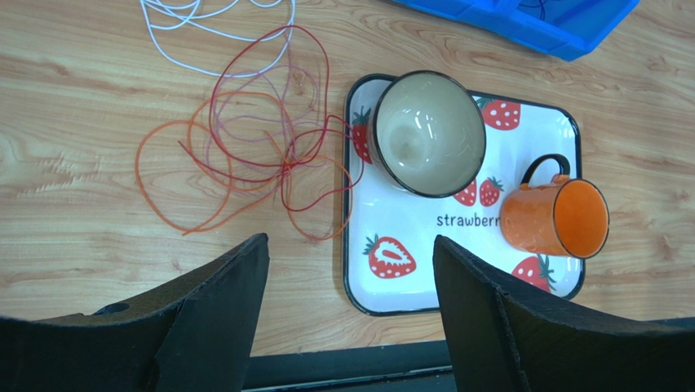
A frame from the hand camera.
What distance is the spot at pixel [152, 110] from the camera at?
12.9 in
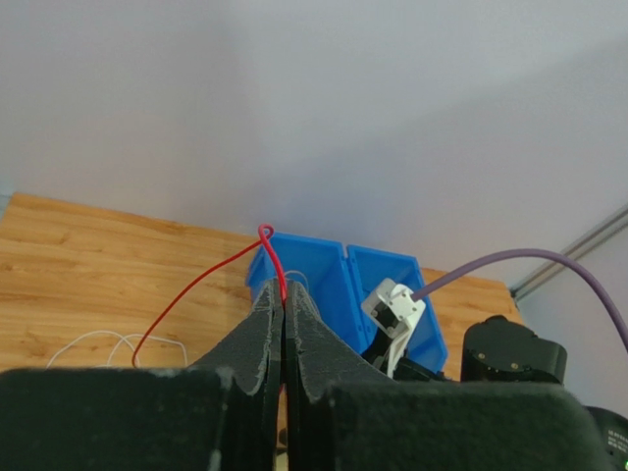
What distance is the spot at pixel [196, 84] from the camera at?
23.1 in
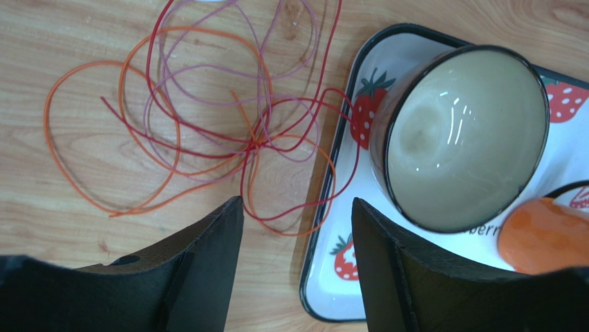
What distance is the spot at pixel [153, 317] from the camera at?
2.3 in
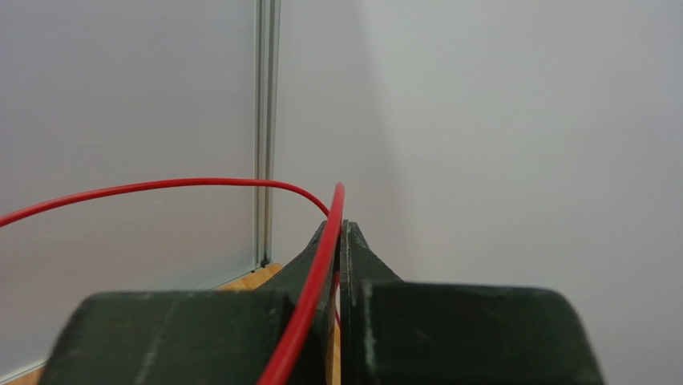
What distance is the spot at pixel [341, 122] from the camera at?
21.8 in
